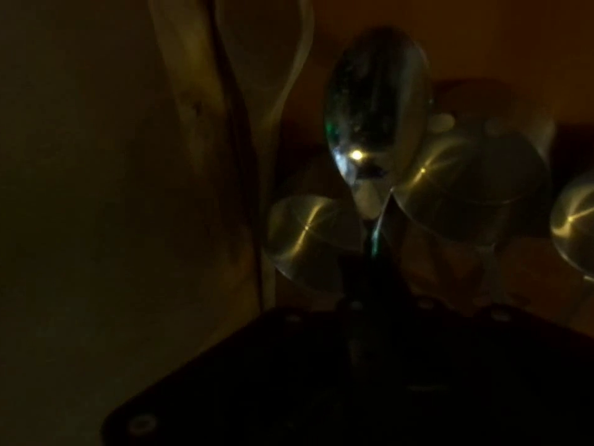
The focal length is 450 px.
The nearer to the camera, of pixel x=207, y=229 and pixel x=75, y=120, is pixel x=75, y=120.
In this image, the depth of pixel x=292, y=134 is roughly 0.274 metres.
Between pixel x=165, y=365 and pixel x=64, y=186, the greater distance from the camera belongs to pixel x=165, y=365.
The estimated distance from pixel x=207, y=229 to pixel x=64, y=186 is 0.115 metres.
